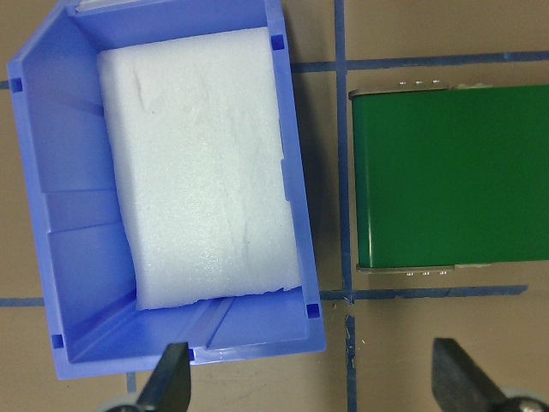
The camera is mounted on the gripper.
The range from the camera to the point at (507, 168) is 333 mm.
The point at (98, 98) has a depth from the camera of 385 mm.
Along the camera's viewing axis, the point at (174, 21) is 375 mm out.
